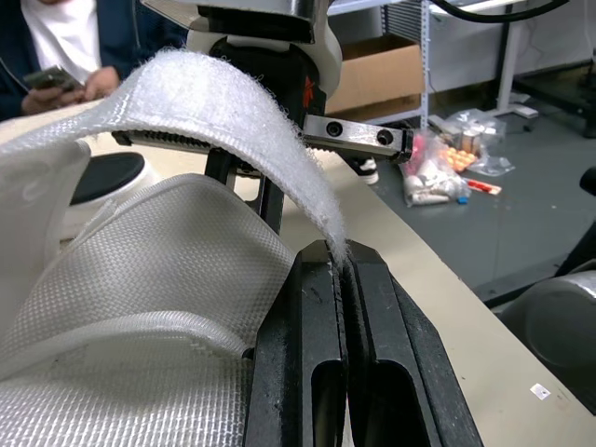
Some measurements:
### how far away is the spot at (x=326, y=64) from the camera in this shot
It's 14.0 cm away.

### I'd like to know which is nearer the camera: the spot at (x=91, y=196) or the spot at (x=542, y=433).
It looks like the spot at (x=542, y=433) is nearer.

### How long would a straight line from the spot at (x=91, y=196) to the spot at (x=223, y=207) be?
Around 18.2 cm.

